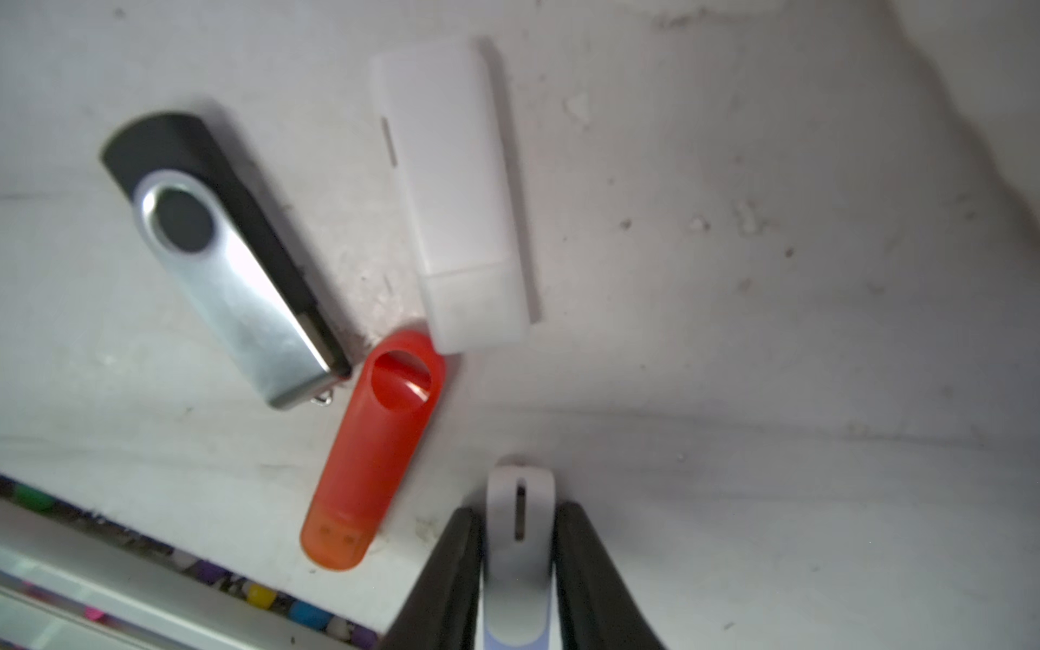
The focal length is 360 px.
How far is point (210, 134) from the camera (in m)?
0.066
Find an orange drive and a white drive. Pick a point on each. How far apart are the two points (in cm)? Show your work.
Orange drive: at (377, 444), depth ~ 8.1 cm
White drive: at (455, 185), depth ~ 6.8 cm
Gap across the image ~ 5.3 cm
Depth gap = 8.1 - 6.8 = 1.3 cm
Distance = sqrt(gap across the image**2 + depth gap**2) = sqrt(5.3**2 + 1.3**2) = 5.5 cm
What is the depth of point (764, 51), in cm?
6.4
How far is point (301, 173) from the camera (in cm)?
7.1
